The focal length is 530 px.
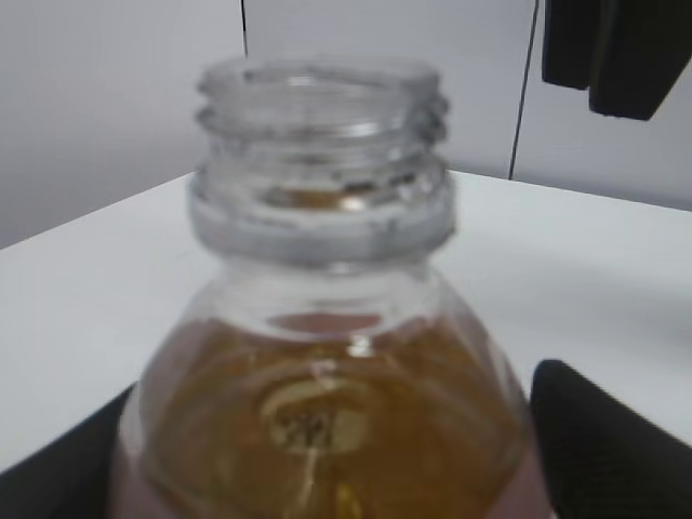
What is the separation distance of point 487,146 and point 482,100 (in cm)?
5.4

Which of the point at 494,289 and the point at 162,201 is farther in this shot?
the point at 162,201

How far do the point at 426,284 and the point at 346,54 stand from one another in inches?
14.46

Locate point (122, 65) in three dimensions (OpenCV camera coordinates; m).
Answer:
(-0.258, -0.204, 0.620)

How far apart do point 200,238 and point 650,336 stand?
0.383 metres

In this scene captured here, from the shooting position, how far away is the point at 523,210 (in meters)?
0.543

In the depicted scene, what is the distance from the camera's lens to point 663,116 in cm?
53.7

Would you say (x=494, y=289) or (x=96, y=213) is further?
(x=96, y=213)

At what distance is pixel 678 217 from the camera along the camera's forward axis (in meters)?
0.530

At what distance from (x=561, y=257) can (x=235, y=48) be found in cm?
52.5

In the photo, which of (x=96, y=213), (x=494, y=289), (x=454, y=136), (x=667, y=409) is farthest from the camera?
(x=454, y=136)

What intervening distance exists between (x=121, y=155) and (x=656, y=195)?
2.006 ft

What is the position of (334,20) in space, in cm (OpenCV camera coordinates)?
(-1.4, -27.1, 65.3)

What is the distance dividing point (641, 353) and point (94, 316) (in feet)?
1.207

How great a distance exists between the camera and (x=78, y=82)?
58.4 centimetres

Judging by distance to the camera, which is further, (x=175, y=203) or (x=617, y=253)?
(x=175, y=203)

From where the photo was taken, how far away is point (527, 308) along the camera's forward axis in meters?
0.388

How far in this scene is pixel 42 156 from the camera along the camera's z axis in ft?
1.886

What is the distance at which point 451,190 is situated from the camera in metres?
0.577

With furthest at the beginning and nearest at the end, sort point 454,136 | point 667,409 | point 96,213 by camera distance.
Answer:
point 454,136
point 96,213
point 667,409

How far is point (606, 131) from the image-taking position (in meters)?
0.566

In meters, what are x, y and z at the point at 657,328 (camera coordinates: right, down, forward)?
(0.215, 0.059, 0.370)

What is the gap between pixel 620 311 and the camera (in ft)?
1.268
